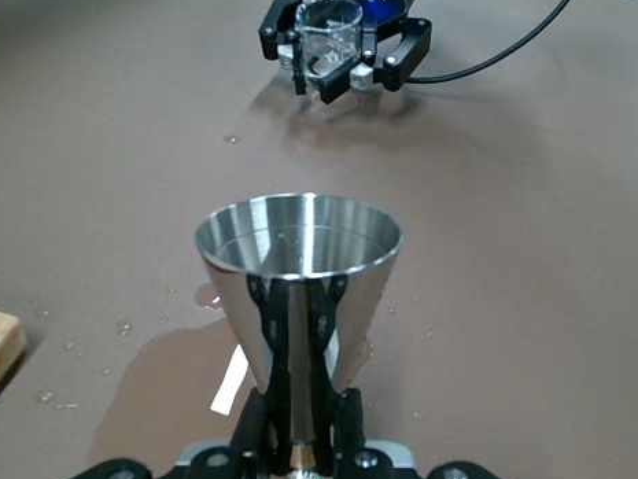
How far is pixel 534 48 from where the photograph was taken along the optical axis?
0.639 m

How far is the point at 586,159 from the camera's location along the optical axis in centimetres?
44.1

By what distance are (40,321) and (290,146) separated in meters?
0.207

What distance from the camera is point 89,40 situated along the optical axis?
472mm

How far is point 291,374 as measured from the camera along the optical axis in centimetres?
12.5

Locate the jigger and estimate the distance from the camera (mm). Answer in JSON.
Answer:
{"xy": [297, 282], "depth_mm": 110}

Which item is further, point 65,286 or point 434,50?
point 434,50

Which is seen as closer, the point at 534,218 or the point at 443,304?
the point at 443,304

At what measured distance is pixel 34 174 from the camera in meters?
0.323

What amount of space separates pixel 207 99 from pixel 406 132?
6.40 inches

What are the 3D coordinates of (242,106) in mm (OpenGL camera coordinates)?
(-61, 107, -423)

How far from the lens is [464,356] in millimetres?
267

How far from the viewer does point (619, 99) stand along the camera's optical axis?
0.560 meters

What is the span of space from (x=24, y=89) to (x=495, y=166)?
0.362 meters

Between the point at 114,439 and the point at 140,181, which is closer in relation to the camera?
the point at 114,439

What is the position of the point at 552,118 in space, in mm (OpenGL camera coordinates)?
(222, 115, -493)

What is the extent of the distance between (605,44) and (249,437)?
2.524ft

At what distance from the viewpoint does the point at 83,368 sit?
0.232 metres
